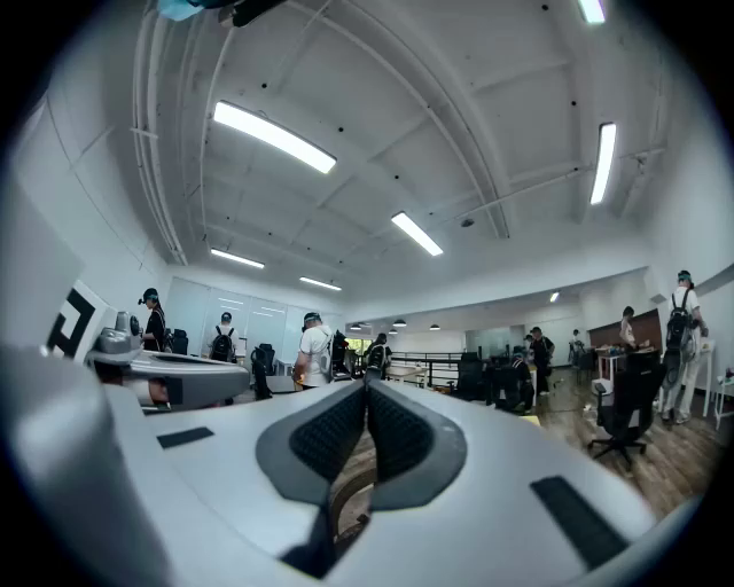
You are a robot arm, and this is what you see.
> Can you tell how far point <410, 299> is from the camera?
Point <410, 299> sits about 429.0 cm away.
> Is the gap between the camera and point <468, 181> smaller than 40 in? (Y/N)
N.
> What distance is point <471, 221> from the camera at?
Point <471, 221> sits about 200.1 cm away.
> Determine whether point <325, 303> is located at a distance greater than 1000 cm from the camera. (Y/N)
N.
